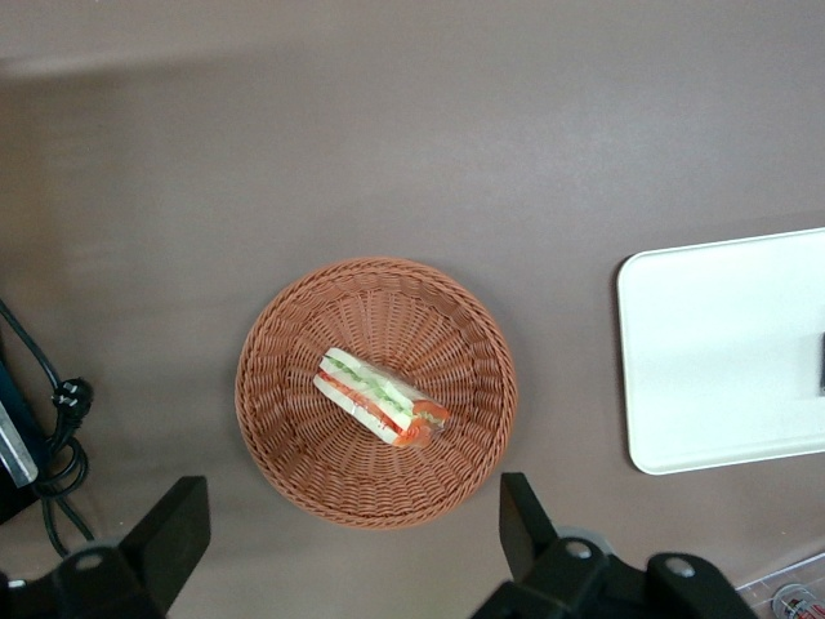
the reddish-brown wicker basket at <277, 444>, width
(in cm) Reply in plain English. The span of the reddish-brown wicker basket at <277, 444> from edge to edge is 29.3 centimeters.
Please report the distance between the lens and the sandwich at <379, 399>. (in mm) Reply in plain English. From the lens, the sandwich at <379, 399> is about 470 millimeters away.
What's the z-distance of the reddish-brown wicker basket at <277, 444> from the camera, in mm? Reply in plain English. The depth of the reddish-brown wicker basket at <277, 444> is 546 millimeters.
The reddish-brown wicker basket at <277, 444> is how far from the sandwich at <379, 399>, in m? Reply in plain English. The estimated distance from the reddish-brown wicker basket at <277, 444> to the sandwich at <379, 399> is 0.153 meters.
